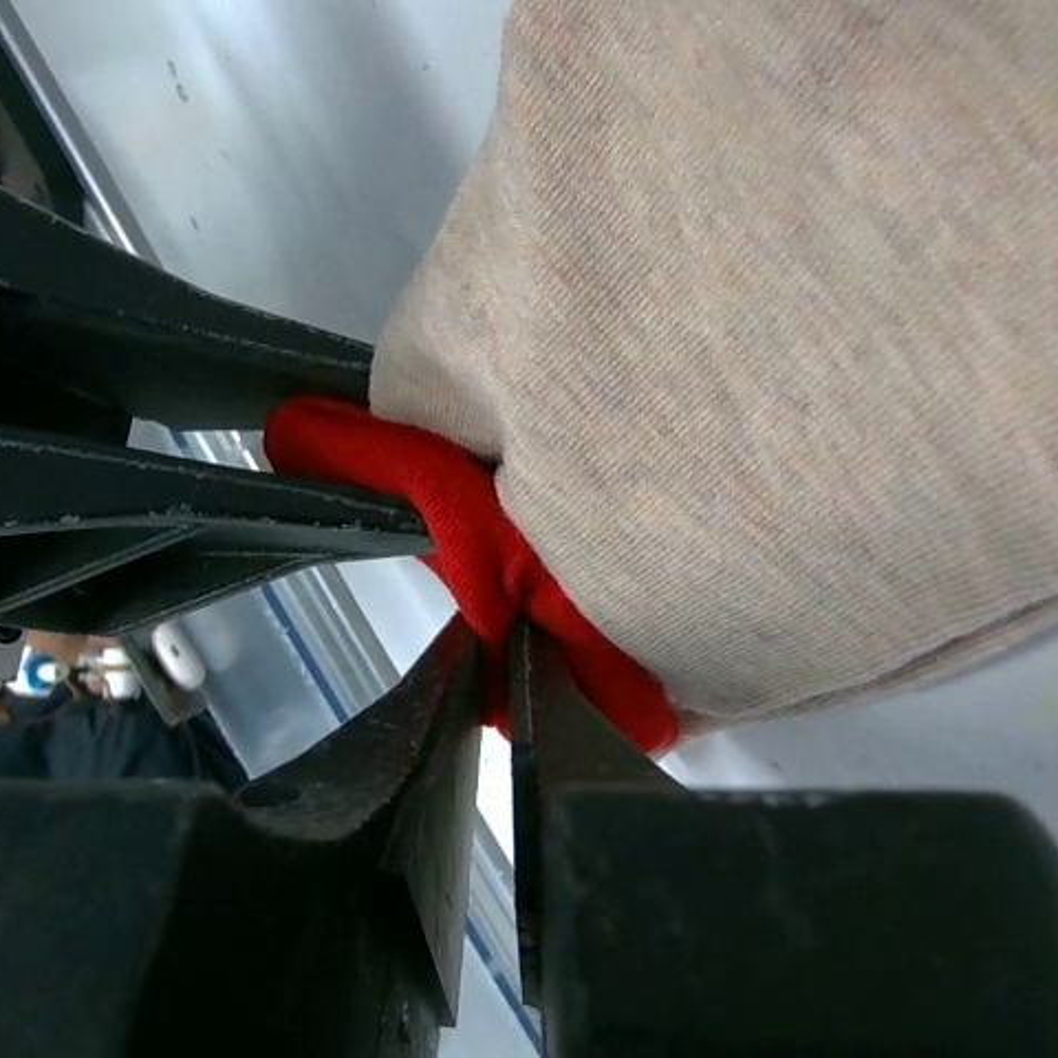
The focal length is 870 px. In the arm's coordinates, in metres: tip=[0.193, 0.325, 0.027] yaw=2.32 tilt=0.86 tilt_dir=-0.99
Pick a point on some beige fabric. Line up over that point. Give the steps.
Beige fabric: at (814, 303)
Going straight down, the gripper lands at: (575, 583)
Offset right in the image: about 0.036 m
Offset up in the image: about 0.073 m
Image right, in the arm's axes = (cos(yaw), sin(yaw)) = (cos(2.32), sin(2.32)) = (-0.681, 0.732)
Image up, in the arm's axes = (-sin(yaw), cos(yaw)) = (-0.732, -0.681)
Move = offset right * image right + offset up * image up = 0.036 * (-0.681, 0.732) + 0.073 * (-0.732, -0.681) = (-0.078, -0.023) m
Goal = tip + move = (0.193, 0.325) + (-0.078, -0.023) = (0.115, 0.302) m
Length of the move = sqrt((-0.078)^2 + (-0.023)^2) = 0.081 m
Lined up before the move (within 0.02 m)? 0.081 >= 0.02, so no
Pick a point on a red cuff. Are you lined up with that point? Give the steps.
Red cuff: at (486, 563)
Going straight down, the gripper lands at: (575, 583)
Offset right in the image: about 0.005 m, after correcting for the viewing angle (in raw pixels, the point is left of the landing spot)
Offset up in the image: about 0.025 m
Image right, in the arm's axes = (cos(yaw), sin(yaw)) = (cos(2.32), sin(2.32)) = (-0.681, 0.732)
Image up, in the arm's axes = (-sin(yaw), cos(yaw)) = (-0.732, -0.681)
Move = offset right * image right + offset up * image up = 0.005 * (-0.681, 0.732) + 0.025 * (-0.732, -0.681) = (-0.022, -0.013) m
Goal = tip + move = (0.193, 0.325) + (-0.022, -0.013) = (0.171, 0.312) m
Length of the move = sqrt((-0.022)^2 + (-0.013)^2) = 0.026 m
Lined up (within 0.02 m)? 0.026 >= 0.02, so no
